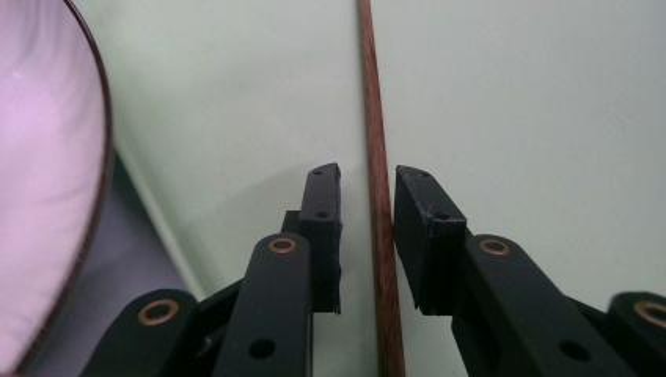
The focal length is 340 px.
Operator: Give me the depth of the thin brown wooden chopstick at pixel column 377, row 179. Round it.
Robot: About 12 centimetres.
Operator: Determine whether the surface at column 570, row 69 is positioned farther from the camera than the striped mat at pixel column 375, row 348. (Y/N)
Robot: I don't see the striped mat anywhere in the frame.
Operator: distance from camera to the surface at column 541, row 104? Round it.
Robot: Maybe 16 centimetres.
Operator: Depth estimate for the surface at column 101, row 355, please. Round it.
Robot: The surface at column 101, row 355 sits about 5 centimetres away.
